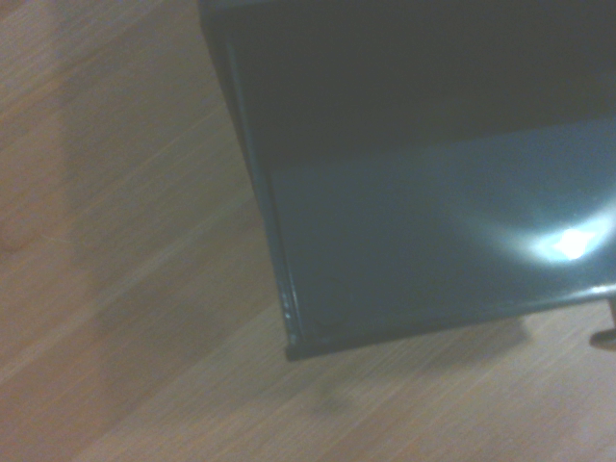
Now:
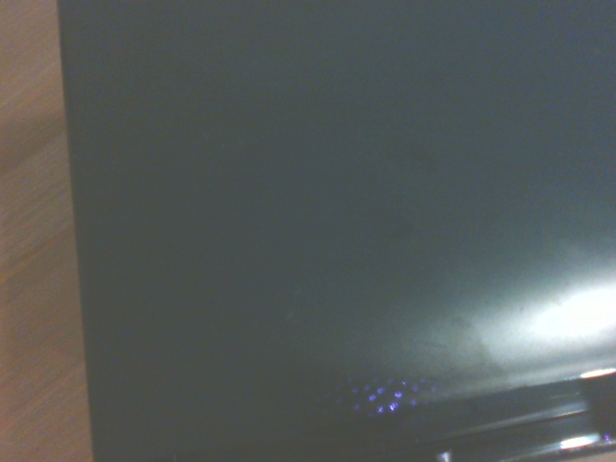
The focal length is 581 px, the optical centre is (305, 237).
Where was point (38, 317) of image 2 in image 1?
[93, 121]
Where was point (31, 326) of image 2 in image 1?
[86, 130]
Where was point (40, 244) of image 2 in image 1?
[95, 52]
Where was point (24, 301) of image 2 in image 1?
[79, 106]
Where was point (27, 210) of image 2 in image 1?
[81, 18]
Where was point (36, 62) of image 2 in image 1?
out of view
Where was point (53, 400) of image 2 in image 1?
[110, 202]
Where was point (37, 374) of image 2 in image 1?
[93, 177]
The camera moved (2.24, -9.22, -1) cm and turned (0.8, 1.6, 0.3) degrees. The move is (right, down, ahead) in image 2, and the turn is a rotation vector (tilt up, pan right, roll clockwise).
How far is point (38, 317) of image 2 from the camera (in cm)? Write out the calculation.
In image 1: (93, 121)
Lens distortion: small
Without the rotation = (93, 121) rotated by (-0.8, -1.6, -0.3) degrees = (74, 129)
Disparity in y = 129 − 317 = -188 px
Pixels from centre = 129 − 237 = -108 px
Depth = (focal length × move down − pixels from centre × move ahead) / disparity = (581 × (-9.22) − (-108) × (-1)) / (-188) = (-5356.82 − 108) / (-188) = -5464.82 / (-188) = 29.1 cm
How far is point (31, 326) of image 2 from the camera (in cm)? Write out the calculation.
In image 1: (86, 130)
Lens distortion: small
Without the rotation = (86, 130) rotated by (-0.8, -1.6, -0.3) degrees = (67, 138)
Disparity in y = 138 − 326 = -188 px
Pixels from centre = 138 − 237 = -99 px
Depth = (focal length × move down − pixels from centre × move ahead) / disparity = (581 × (-9.22) − (-99) × (-1)) / (-188) = (-5356.82 − 99) / (-188) = -5455.82 / (-188) = 29.0 cm
